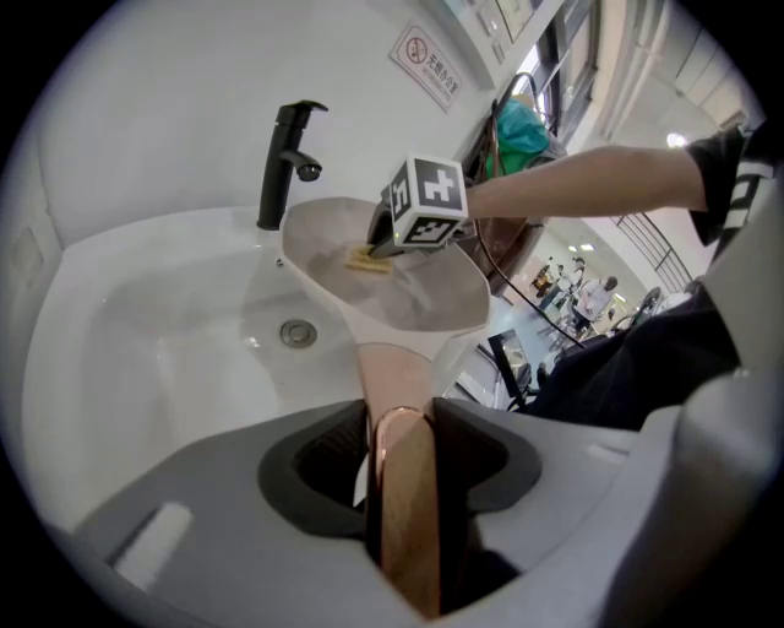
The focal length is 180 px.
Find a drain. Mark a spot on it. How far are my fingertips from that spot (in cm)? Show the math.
Where the fingertips would meet: at (405, 396), depth ≈ 11.0 cm
Drain: at (297, 331), depth ≈ 28.6 cm
Forward = object depth − fingertip depth = 28.6 − 11.0 = 17.6 cm
Right of the fingertips ≈ -16.8 cm
Down from the fingertips ≈ -2.0 cm
Straight-line distance = √(forward² + right² + down²) = √(17.6² + (-16.8)² + (-2.0)²) = 24.4 cm
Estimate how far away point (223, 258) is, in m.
0.189
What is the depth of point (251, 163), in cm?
21.5
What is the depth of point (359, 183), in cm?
40.0
